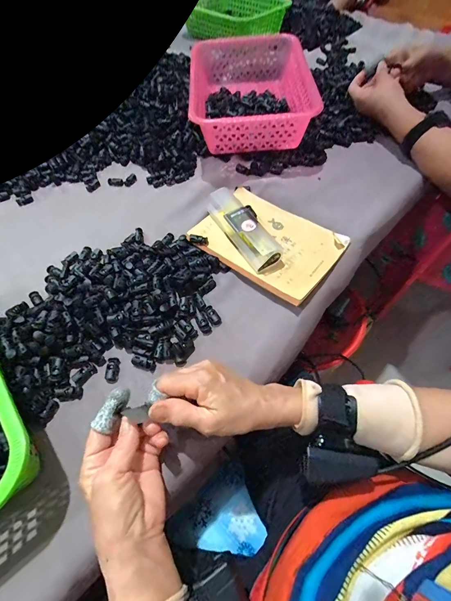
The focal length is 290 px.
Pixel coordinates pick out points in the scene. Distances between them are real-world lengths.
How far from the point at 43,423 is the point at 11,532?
96 millimetres

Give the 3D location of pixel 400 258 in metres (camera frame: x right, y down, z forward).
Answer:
(0.410, -0.099, 0.685)

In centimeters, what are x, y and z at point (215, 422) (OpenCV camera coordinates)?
(-0.9, 11.2, 26.8)

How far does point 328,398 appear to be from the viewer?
28.9cm

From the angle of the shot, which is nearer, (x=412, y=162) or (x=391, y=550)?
(x=391, y=550)

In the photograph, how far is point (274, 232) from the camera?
17.77 inches

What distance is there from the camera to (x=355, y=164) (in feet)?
1.773

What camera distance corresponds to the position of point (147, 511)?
24.8cm

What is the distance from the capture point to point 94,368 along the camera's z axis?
0.358m

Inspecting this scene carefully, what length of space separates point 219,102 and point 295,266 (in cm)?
39.7

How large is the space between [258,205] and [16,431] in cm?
41.8

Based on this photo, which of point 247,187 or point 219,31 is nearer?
point 247,187

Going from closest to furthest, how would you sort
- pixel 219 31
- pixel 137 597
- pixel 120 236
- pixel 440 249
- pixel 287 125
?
pixel 137 597 → pixel 287 125 → pixel 120 236 → pixel 440 249 → pixel 219 31

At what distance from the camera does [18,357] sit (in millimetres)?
346

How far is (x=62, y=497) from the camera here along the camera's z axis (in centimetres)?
28.9

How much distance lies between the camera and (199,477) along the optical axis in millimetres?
415

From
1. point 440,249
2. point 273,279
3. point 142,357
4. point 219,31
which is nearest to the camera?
point 142,357

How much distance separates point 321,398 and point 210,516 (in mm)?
251

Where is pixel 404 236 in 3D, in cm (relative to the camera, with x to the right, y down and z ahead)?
(38.0, -13.6, 62.0)

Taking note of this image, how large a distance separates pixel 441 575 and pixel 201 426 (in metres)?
0.189

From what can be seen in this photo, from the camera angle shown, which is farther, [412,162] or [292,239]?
[412,162]

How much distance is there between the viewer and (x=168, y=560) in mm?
240

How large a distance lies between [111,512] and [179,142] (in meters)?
0.569
